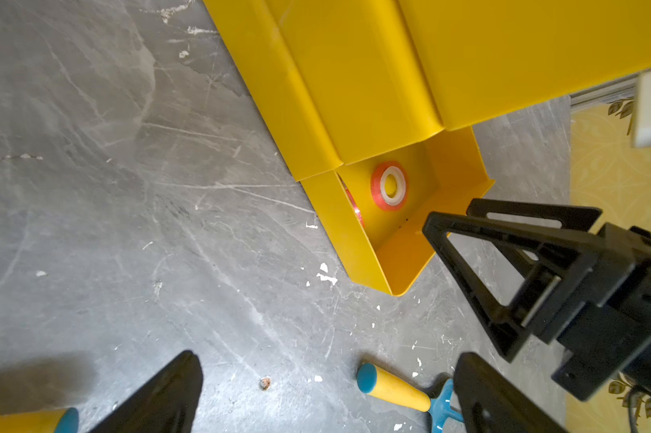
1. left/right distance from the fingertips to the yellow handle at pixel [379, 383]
Approximately 5.3 centimetres to the right.
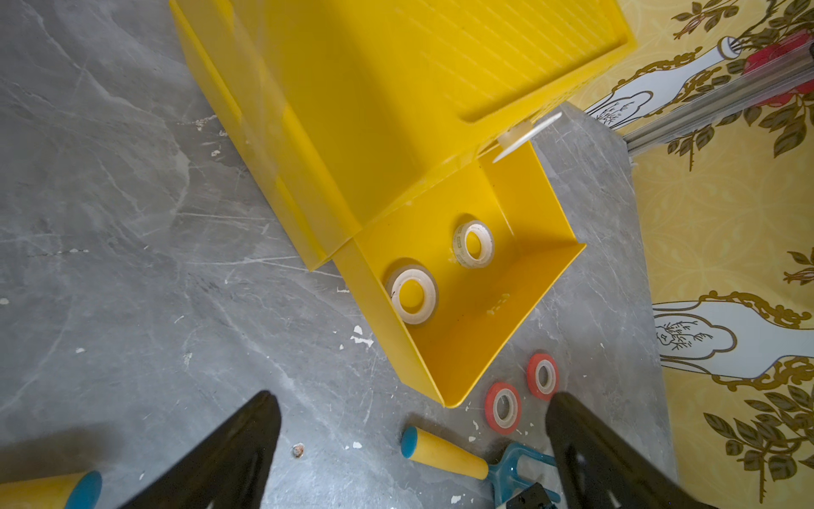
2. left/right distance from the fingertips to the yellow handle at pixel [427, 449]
Approximately 1.8 centimetres to the right.
